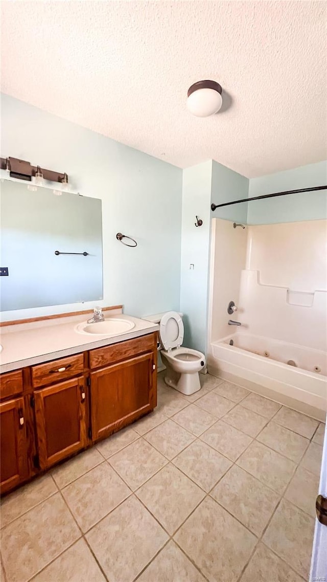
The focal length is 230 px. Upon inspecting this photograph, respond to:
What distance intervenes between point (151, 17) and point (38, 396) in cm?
198

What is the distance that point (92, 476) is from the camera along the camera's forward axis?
1.46m

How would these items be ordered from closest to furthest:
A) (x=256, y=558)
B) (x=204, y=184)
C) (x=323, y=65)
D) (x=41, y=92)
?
1. (x=256, y=558)
2. (x=323, y=65)
3. (x=41, y=92)
4. (x=204, y=184)

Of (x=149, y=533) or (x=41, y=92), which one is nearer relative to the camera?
(x=149, y=533)

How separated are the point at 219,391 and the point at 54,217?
2268mm

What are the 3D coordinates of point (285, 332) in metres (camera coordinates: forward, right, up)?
(2.82, 1.50, -0.50)

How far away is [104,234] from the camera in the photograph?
214cm

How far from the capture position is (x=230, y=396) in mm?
2340

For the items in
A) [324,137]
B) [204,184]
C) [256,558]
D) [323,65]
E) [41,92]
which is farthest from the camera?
[204,184]

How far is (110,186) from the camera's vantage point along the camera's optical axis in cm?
213

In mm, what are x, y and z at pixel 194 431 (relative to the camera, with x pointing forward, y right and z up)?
(1850, 252, -1131)

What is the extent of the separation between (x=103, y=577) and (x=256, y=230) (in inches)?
127

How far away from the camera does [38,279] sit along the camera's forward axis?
5.81 feet

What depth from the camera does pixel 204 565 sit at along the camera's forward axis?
1.05 m

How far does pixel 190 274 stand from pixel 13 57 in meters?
2.22

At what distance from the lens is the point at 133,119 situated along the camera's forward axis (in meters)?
1.80

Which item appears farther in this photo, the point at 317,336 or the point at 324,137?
the point at 317,336

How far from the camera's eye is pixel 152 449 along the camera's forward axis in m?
1.67

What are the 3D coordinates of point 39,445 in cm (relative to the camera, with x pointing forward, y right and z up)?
(136, -73, -91)

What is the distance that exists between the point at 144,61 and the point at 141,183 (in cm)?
112

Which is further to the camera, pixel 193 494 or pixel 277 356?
pixel 277 356

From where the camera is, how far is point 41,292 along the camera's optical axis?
1798 mm

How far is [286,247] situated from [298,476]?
225 centimetres
